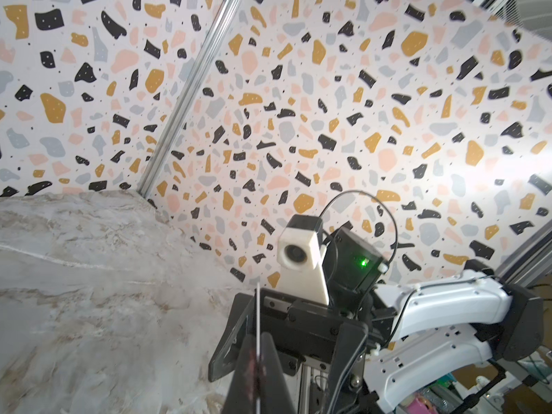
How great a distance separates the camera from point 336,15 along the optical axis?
2.225ft

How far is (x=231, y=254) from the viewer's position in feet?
2.614

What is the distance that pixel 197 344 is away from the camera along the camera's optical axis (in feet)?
1.430

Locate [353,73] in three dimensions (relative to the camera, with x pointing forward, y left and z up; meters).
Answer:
(0.688, -0.211, 0.345)

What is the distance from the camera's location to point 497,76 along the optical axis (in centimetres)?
63.5

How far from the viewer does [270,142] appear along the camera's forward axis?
0.739 metres

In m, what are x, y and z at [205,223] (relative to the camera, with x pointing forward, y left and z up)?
(0.800, 0.252, -0.057)

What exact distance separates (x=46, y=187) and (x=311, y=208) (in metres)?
0.688

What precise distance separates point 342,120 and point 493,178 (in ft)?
1.326

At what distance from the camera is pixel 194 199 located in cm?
79.7

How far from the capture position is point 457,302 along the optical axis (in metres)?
0.340

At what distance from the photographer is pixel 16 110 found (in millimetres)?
390

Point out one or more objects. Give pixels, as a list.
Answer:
- card (258, 315)

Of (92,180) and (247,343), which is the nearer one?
(247,343)

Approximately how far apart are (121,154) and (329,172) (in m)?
0.615

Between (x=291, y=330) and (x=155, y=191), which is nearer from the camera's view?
(x=291, y=330)

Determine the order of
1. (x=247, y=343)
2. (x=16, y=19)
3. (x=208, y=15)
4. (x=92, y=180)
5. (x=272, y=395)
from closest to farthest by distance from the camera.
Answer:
(x=272, y=395) < (x=247, y=343) < (x=16, y=19) < (x=92, y=180) < (x=208, y=15)

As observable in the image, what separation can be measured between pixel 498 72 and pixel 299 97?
476 millimetres
